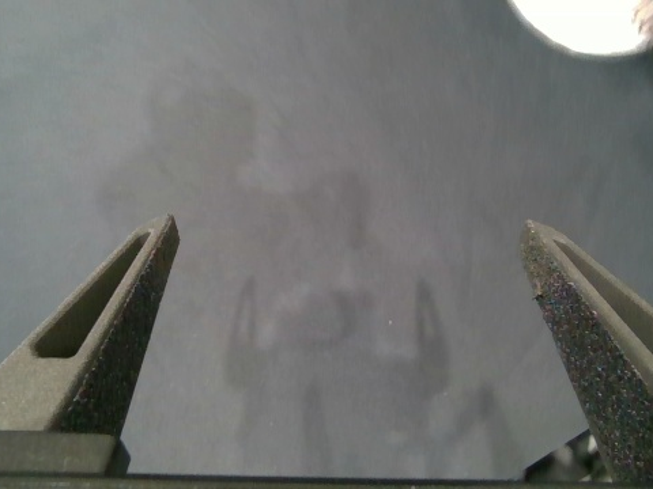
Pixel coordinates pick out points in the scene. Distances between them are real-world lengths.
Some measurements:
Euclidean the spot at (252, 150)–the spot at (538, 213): 18.5 cm
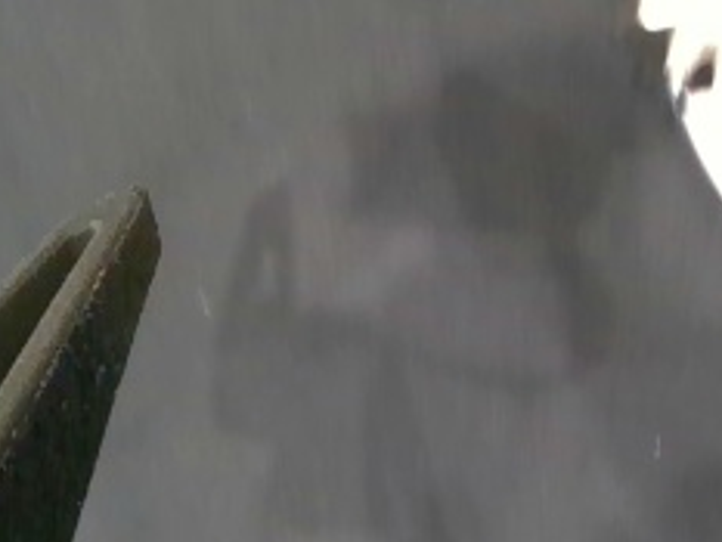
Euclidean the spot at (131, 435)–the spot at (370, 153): 8.0 cm
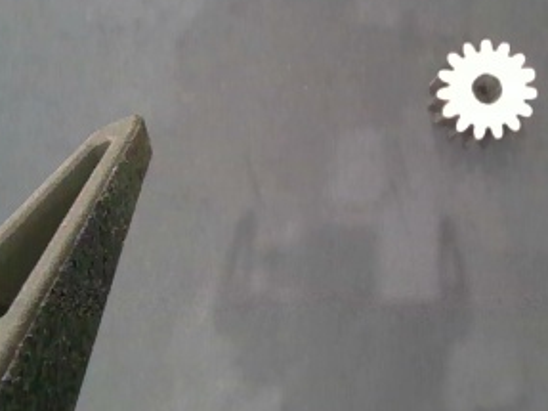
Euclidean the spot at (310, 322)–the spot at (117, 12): 19.9 cm
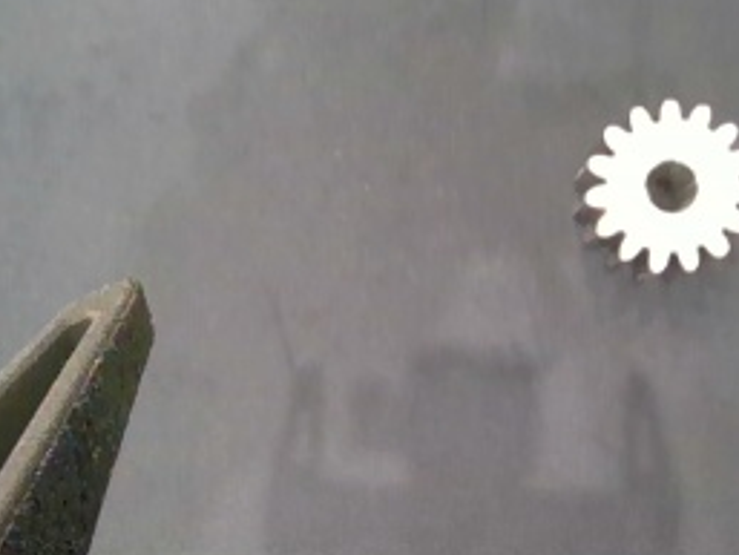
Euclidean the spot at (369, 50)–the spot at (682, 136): 10.5 cm
